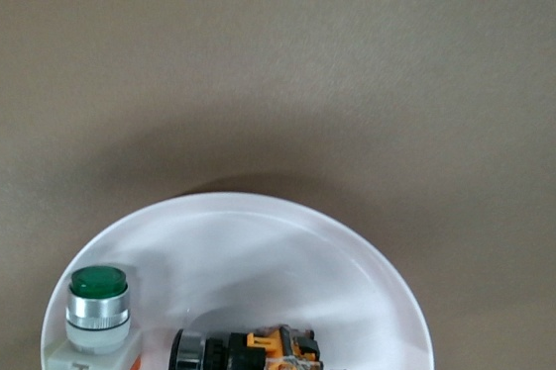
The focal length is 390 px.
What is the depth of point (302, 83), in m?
0.16
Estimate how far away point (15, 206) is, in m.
0.19
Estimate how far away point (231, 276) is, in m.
0.19
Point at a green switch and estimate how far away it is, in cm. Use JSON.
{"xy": [96, 282], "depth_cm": 16.7}
